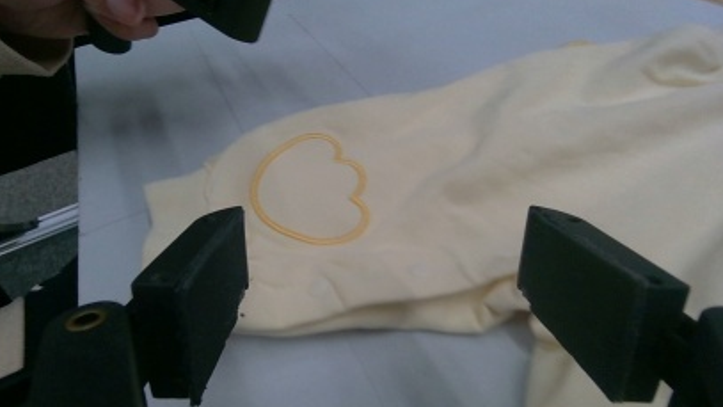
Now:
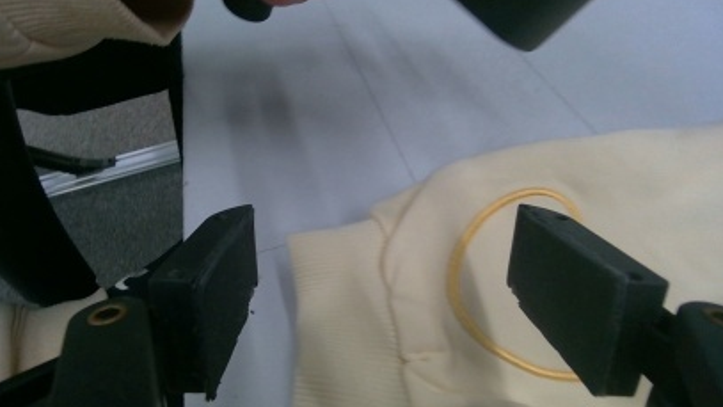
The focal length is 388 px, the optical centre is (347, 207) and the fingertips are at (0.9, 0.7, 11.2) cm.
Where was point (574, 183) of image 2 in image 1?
[337, 129]
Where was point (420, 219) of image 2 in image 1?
[229, 162]
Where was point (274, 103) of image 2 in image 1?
[150, 116]
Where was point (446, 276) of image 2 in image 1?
[247, 193]
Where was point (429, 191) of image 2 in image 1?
[236, 145]
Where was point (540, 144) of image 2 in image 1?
[314, 108]
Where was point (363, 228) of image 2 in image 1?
[196, 174]
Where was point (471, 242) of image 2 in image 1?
[264, 172]
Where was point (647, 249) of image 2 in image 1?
[382, 162]
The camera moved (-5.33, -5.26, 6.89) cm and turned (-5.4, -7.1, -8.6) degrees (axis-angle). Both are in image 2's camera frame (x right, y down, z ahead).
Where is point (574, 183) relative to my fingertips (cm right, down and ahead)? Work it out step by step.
In image 1: (337, 129)
Lens distortion: small
With the camera's turn undone = (337, 129) rotated by (5.4, 7.1, 8.6) degrees = (400, 93)
Shift in x = 400 − 574 = -174 px
Pixels from centre = 400 − 347 = 53 px
Depth = (focal length × move right − pixels from centre × move ahead) ÷ shift = (388 × (-5.33) − 53 × 6.89) ÷ (-174) = (-2068.04 − 365.17) ÷ (-174) = -2433.21 ÷ (-174) = 14.0 cm
Right of the camera = (x − centre x) × depth ÷ focal length = (574 − 347) × 14.0 ÷ 388 = 8.2 cm
Down from the camera = (y − centre y) × depth ÷ focal length = (183 − 207) × 14.0 ÷ 388 = -0.9 cm
Offset = (right, down, depth) − fingertips = (8.2, -0.9, 14.0) − (0.9, 0.7, 11.2) = (7.3, -1.6, 2.8) cm
Between the fingers? no
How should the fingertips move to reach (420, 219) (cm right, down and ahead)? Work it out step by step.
In image 1: (229, 162)
Lens distortion: small
With the camera's turn undone = (229, 162) rotated by (5.4, 7.1, 8.6) degrees = (289, 113)
Shift in x = 289 − 420 = -131 px
Pixels from centre = 289 − 347 = -58 px
Depth = (focal length × move right − pixels from centre × move ahead) ÷ shift = (388 × (-5.33) − (-58) × 6.89) ÷ (-131) = (-2068.04 − (-399.62)) ÷ (-131) = -1668.42 ÷ (-131) = 12.7 cm
Right of the camera = (x − centre x) × depth ÷ focal length = (420 − 347) × 12.7 ÷ 388 = 2.4 cm
Down from the camera = (y − centre y) × depth ÷ focal length = (219 − 207) × 12.7 ÷ 388 = 0.4 cm
Offset = (right, down, depth) − fingertips = (2.4, 0.4, 12.7) − (0.9, 0.7, 11.2) = (1.5, -0.3, 1.5) cm
Between the fingers? maybe
